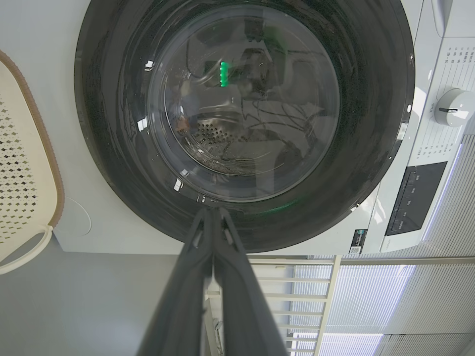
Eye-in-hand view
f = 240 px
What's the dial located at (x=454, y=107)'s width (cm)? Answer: Around 5 cm.
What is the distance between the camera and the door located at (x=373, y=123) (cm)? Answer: Around 31 cm.
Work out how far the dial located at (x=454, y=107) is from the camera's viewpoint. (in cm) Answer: Around 31 cm.
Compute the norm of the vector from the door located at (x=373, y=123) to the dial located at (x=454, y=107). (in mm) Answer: Around 123 mm.
